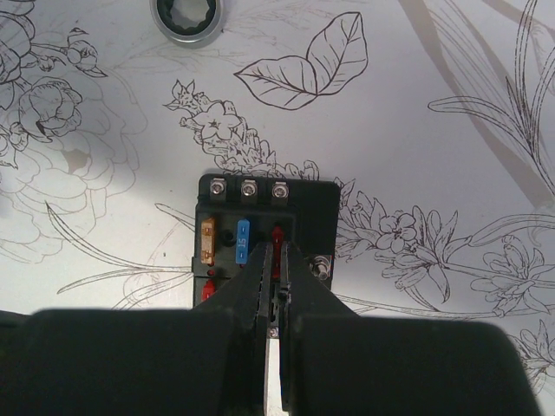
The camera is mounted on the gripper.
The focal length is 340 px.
[request] Which is the more faraway one, point (86,292) or point (329,295)?
[reply] point (86,292)
[request] Could you work out the distance between point (39,50) and point (86,292) in centimetres? Just the number.
[reply] 12.2
[request] Check whether the distance from the camera to point (272,133) exceeds 40 centimeters. Reply YES or NO.
[reply] NO
[request] What's the depth to point (290,123) in centimetres? Just the number.
[reply] 16.9
[request] Report the depth value at point (39,50). Measure in centimetres. Just the number.
[reply] 16.1
[request] From the camera, how far is point (237,112) in centimetres? Just the number.
[reply] 16.8
